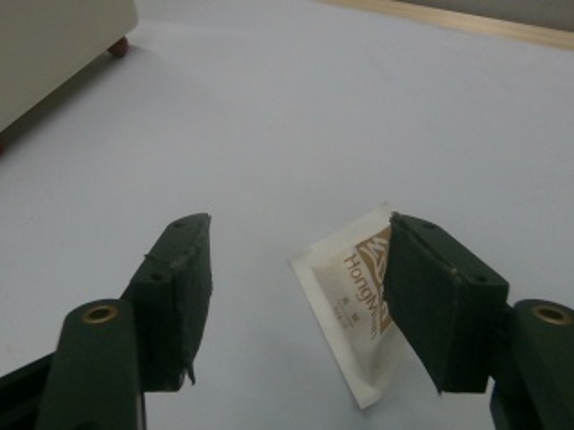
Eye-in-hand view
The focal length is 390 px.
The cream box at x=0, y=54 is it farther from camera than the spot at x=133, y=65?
no

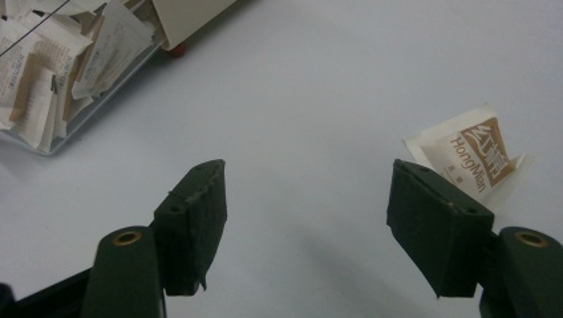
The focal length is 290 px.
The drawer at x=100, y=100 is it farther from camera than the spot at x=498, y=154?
yes

